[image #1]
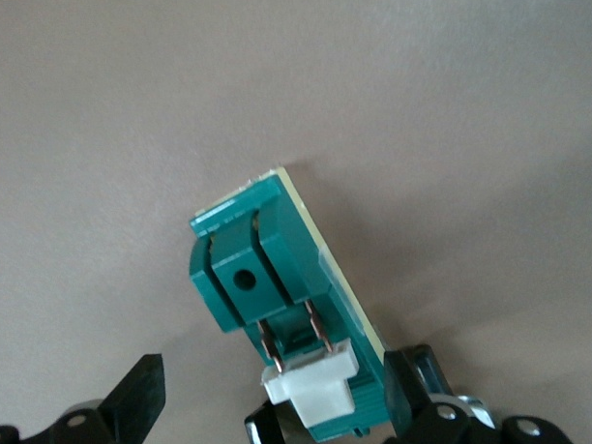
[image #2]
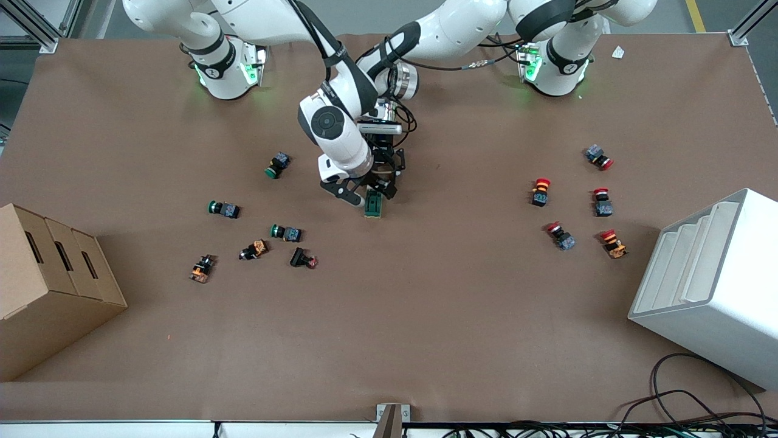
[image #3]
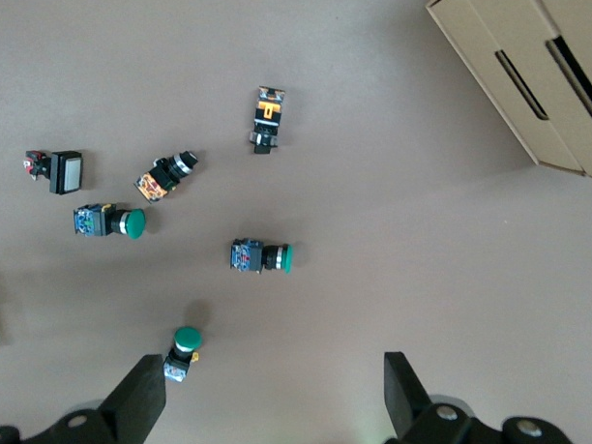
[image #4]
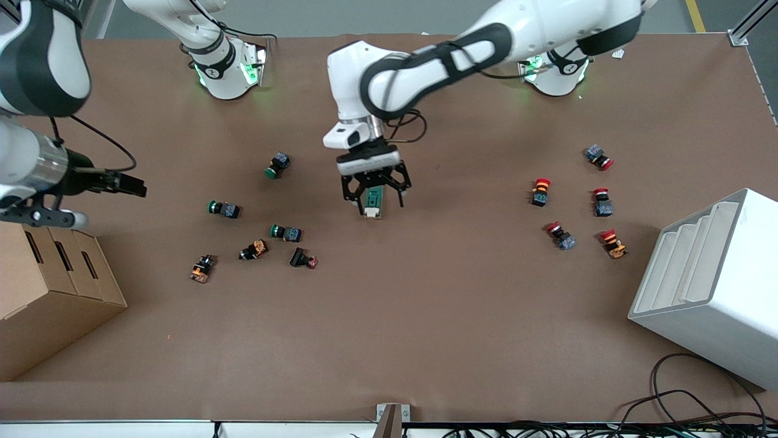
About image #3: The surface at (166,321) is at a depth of 544 mm.
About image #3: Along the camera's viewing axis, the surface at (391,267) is 517 mm out.
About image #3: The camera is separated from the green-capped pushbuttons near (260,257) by 481 mm.
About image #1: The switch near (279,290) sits 136 mm from the camera.
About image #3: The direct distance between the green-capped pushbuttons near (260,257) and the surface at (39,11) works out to 376 mm.
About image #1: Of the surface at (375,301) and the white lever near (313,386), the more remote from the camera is the surface at (375,301).
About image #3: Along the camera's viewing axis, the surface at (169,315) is 541 mm out.
